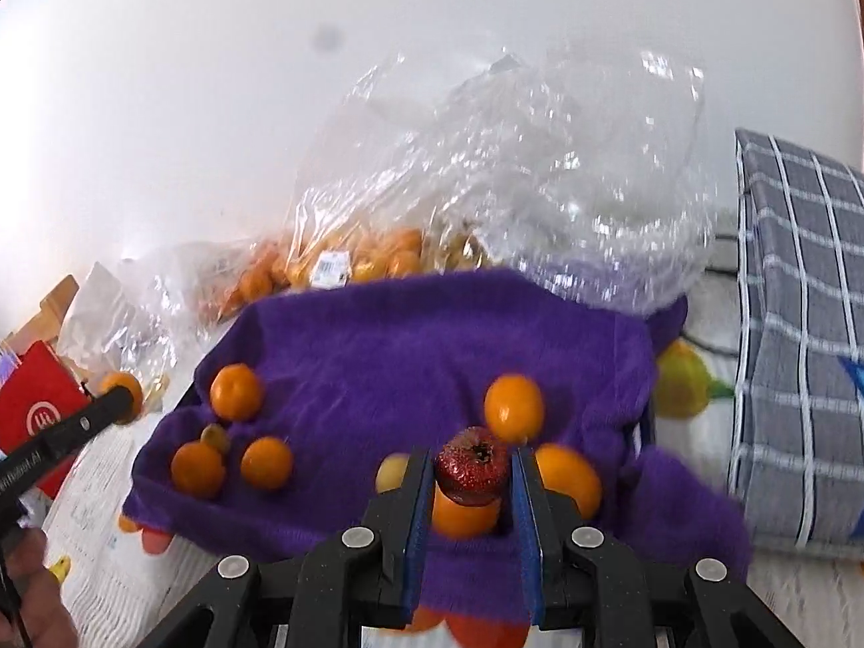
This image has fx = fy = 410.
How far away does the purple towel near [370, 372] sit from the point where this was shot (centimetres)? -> 28.6 centimetres
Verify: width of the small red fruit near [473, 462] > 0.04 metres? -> no
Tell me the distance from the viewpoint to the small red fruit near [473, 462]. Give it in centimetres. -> 11.2 centimetres
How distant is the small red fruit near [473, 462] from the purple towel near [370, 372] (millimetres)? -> 189 millimetres
